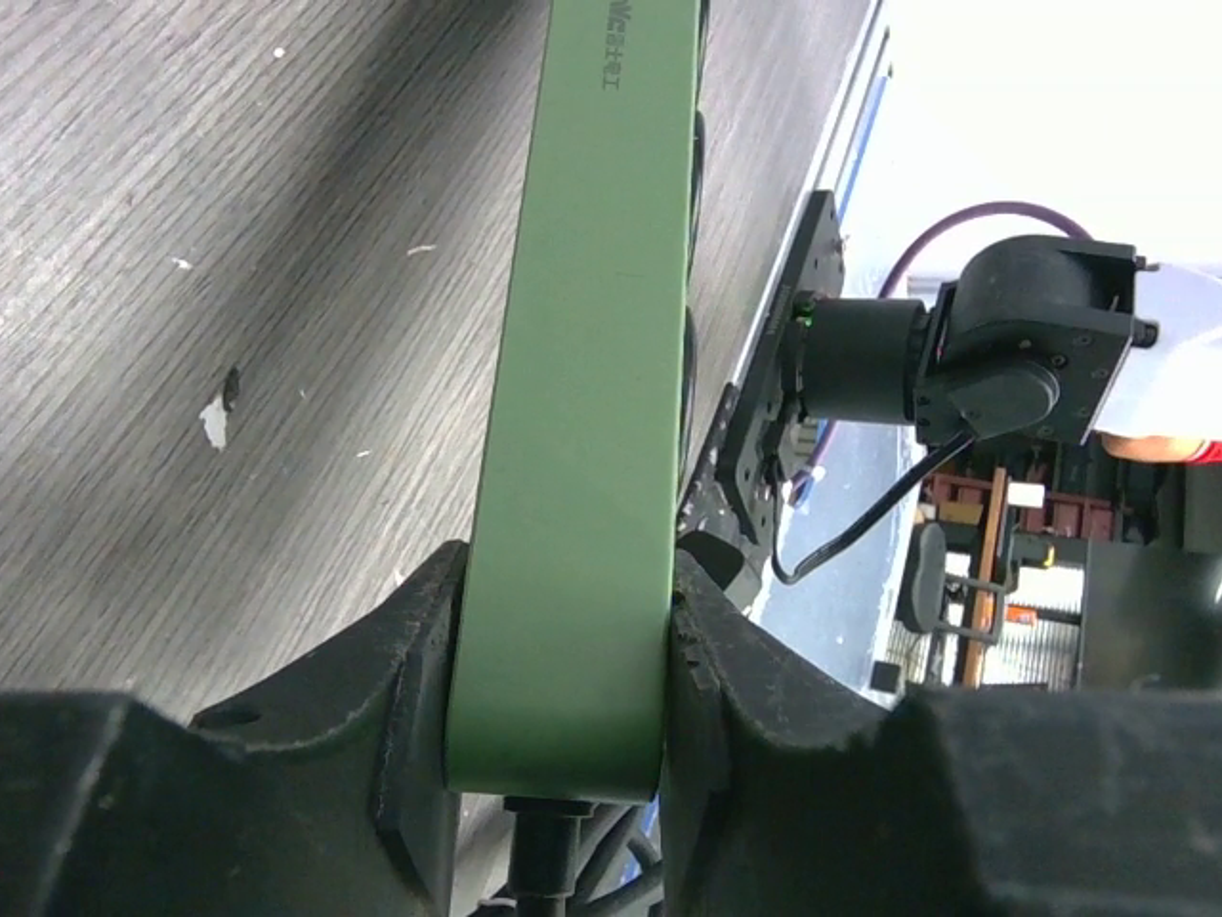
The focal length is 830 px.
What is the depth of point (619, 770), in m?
0.103
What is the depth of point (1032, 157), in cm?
62.3
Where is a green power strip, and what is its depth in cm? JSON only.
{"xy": [554, 717], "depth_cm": 10.5}
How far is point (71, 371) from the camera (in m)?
0.124
